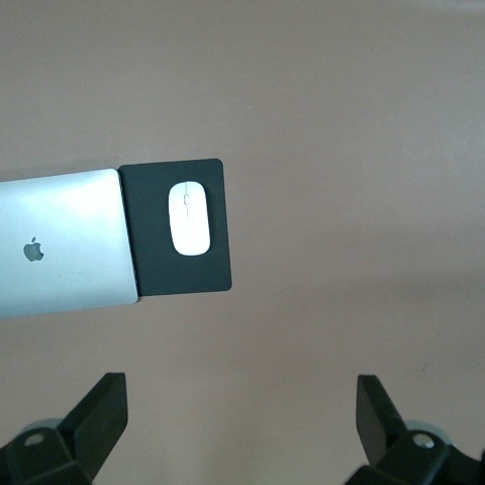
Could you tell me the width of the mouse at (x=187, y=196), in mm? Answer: 58 millimetres
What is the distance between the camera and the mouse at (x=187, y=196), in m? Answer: 0.602 metres
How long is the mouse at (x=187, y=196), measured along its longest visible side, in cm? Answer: 11.4 centimetres
